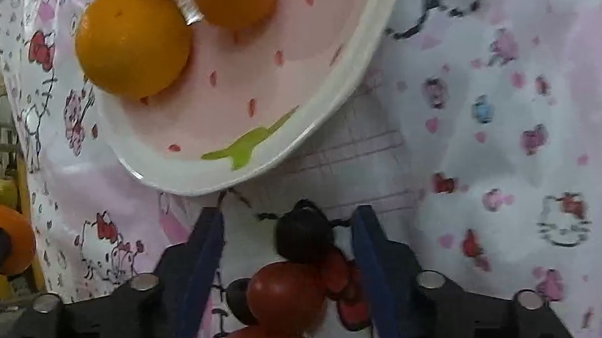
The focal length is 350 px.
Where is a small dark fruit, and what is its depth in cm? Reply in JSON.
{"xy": [302, 229], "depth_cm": 13.2}
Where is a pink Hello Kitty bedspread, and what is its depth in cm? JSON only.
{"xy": [547, 125], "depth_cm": 9.2}
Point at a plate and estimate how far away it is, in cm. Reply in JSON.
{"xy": [252, 92], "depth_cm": 16.0}
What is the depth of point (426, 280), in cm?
7.5
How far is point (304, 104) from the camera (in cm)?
12.5
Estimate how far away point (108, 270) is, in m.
0.204
